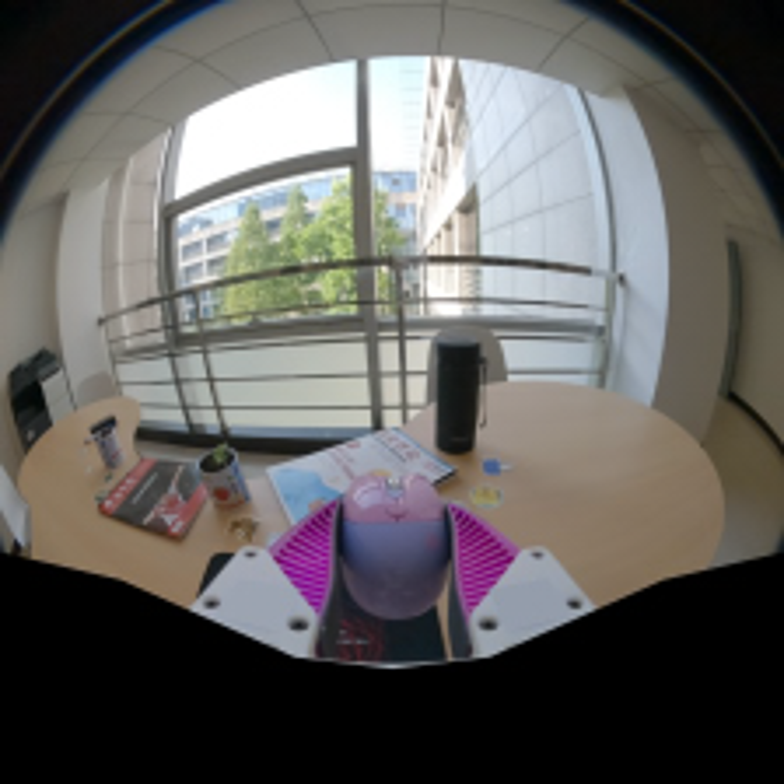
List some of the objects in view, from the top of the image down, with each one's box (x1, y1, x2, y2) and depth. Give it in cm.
white chair: [427, 326, 508, 402], 130.2 cm
black thermos bottle: [434, 336, 483, 455], 51.2 cm
potted plant: [200, 444, 248, 508], 40.6 cm
red black book: [98, 458, 206, 539], 43.2 cm
yellow green sticker: [469, 486, 504, 508], 45.9 cm
black mouse pad: [200, 553, 444, 665], 25.1 cm

